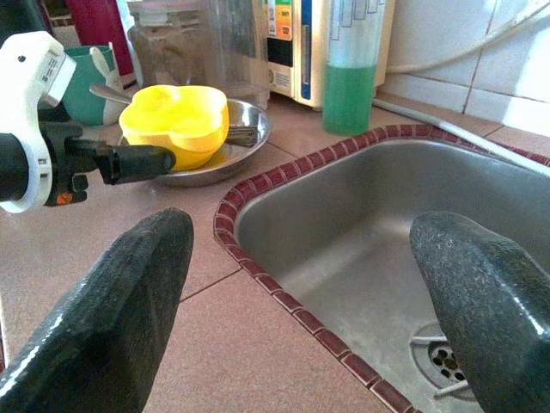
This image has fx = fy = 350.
Query: Measure how much further back the plate seen at (x=244, y=141) is relative to point (x=270, y=279). Answer in a sentence.
Result: The offset in depth of the plate seen at (x=244, y=141) relative to point (x=270, y=279) is 0.122 meters.
Query: need distance the plate seen at (x=244, y=141) to the bowl seen at (x=177, y=120)
Answer in a sentence.
Result: distance from the plate seen at (x=244, y=141) to the bowl seen at (x=177, y=120) is roughly 0.071 meters
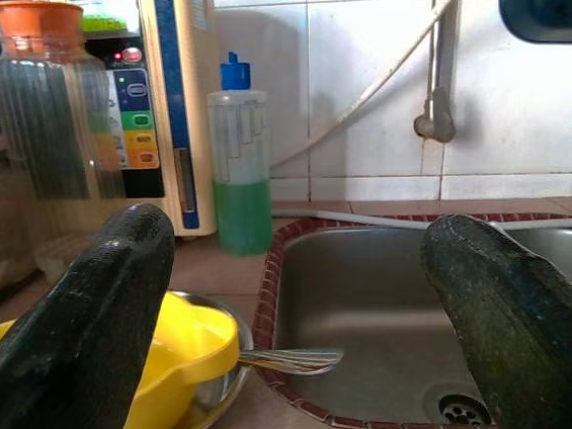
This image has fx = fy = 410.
Query: Measure how much further back point (x=417, y=402) is relative to the spoon seen at (x=288, y=359). Answer in a sentence.
Result: The offset in depth of point (x=417, y=402) relative to the spoon seen at (x=288, y=359) is 0.223 meters.
Query: need distance the spoon seen at (x=288, y=359) to point (x=170, y=427)
Answer in a sentence.
Result: distance from the spoon seen at (x=288, y=359) to point (x=170, y=427) is roughly 0.068 meters
